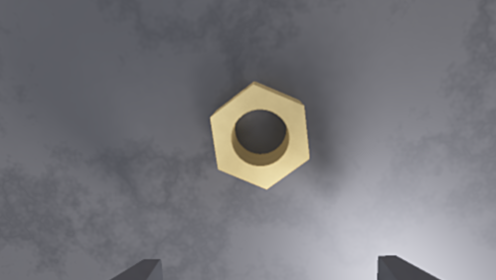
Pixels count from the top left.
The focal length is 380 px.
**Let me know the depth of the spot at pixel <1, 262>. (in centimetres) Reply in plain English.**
From where the picture was taken, the spot at pixel <1, 262> is about 16.4 centimetres away.

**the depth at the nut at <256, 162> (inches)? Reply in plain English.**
In this image, the depth of the nut at <256, 162> is roughly 5.4 inches.

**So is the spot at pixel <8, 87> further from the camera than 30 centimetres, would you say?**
no

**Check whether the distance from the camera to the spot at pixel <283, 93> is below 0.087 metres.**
no

